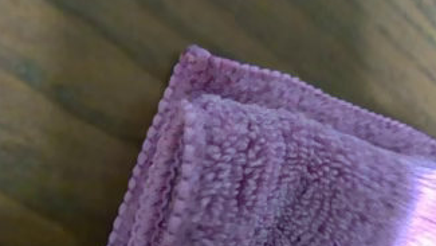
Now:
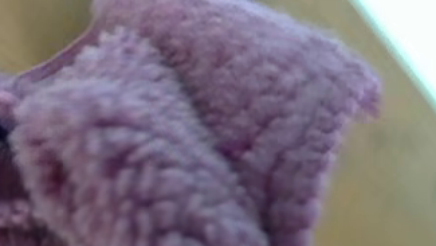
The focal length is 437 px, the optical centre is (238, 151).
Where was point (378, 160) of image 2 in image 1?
out of view
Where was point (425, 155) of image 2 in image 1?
out of view
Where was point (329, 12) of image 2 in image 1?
out of view
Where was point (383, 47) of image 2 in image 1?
out of view
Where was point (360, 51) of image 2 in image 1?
out of view
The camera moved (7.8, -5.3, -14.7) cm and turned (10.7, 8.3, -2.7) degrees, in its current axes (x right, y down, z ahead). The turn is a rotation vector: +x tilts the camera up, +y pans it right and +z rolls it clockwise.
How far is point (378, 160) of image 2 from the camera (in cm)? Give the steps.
In image 1: out of view, so can't triangulate
Estimated depth: about 43.3 cm
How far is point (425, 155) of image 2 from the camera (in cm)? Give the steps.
In image 1: out of view, so can't triangulate
Estimated depth: about 49.1 cm
